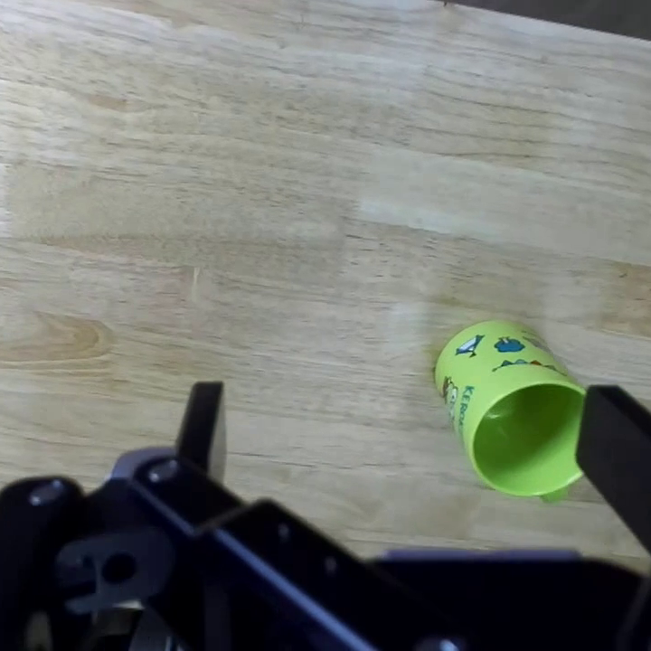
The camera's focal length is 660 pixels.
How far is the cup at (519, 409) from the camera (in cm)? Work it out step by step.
Physical size ≈ 12.7 cm
Edges: (476, 324), (562, 495)
Size in the image = √((562 − 476)² + (495 − 324)²) = 191 px
Depth = focal length × physical size ÷ size in the image = 660 × 12.7 ÷ 191 = 43.9 cm
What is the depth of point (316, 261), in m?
0.46
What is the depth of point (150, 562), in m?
0.12
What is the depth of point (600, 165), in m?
0.44
